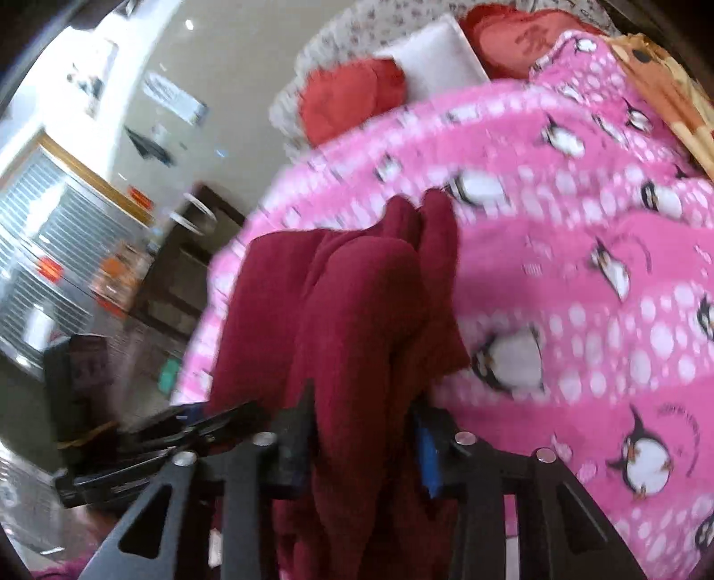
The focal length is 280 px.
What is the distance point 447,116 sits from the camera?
0.799 feet

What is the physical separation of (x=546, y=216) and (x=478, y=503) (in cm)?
20.9

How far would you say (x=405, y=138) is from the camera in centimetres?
27.5

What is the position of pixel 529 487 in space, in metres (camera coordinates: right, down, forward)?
(0.048, 0.049, 0.056)

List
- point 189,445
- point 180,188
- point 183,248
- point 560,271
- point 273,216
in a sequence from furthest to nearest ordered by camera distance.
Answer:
point 183,248, point 180,188, point 273,216, point 560,271, point 189,445

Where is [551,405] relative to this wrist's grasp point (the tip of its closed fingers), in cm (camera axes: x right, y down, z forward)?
(11.9, 1.9, 0.5)

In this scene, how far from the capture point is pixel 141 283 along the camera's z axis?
1308mm

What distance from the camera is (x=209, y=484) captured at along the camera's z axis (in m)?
0.060

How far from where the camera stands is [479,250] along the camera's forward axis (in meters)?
0.183

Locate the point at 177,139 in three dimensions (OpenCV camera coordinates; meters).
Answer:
(-1.146, -1.122, 1.192)

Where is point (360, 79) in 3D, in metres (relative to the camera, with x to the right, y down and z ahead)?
(0.004, -0.599, 0.504)

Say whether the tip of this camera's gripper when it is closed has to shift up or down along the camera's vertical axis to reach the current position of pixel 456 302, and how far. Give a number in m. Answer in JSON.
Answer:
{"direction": "up", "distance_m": 0.047}

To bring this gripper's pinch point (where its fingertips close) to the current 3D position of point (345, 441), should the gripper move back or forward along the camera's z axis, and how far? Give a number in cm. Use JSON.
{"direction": "back", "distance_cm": 4.6}

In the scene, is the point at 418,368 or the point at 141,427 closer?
the point at 418,368

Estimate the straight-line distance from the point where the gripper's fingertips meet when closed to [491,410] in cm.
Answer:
9.0

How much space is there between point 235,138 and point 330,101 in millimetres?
980

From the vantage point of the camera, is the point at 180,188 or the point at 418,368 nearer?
the point at 418,368

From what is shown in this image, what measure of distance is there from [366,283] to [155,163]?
2.226 metres

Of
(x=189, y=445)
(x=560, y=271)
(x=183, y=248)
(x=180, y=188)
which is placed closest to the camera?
(x=189, y=445)

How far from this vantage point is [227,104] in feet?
3.280

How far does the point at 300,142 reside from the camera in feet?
2.935

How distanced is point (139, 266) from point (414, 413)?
2333 millimetres

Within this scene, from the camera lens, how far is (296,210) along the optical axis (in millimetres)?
402

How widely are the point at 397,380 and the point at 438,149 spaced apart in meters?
0.242

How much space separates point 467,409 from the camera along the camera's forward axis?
0.163 meters

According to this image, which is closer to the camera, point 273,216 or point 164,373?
point 273,216
